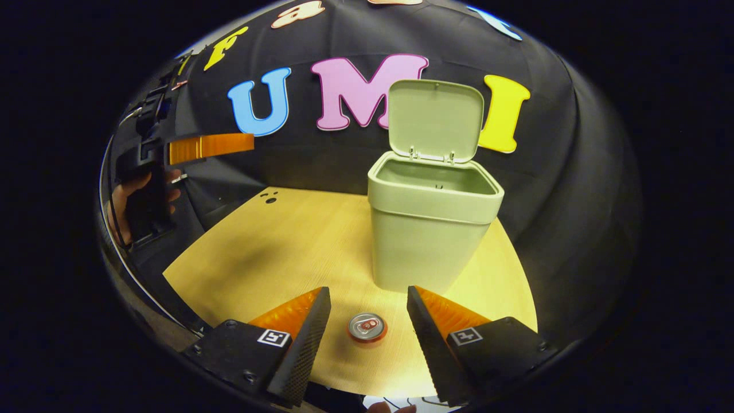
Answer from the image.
### Need depth of the garbage bin at 430,240 from the camera. Use inches. Return JSON.
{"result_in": 10}

### Which is nearer to us in this shot, pixel 285,120 or pixel 287,293? Return JSON.
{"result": "pixel 287,293"}

### Please tell me whether pixel 259,236 or pixel 288,214 is farther from the camera. Return JSON.
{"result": "pixel 288,214"}

### Is pixel 512,174 less than 30 inches out from the lens? Return JSON.
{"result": true}

### Looking at this photo, is pixel 242,97 or pixel 483,313 farther from where the picture was taken? Return JSON.
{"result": "pixel 242,97"}

### Could you work out the distance between the garbage bin at 430,240 and pixel 288,214? Use inches. Return JSON.
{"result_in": 22}

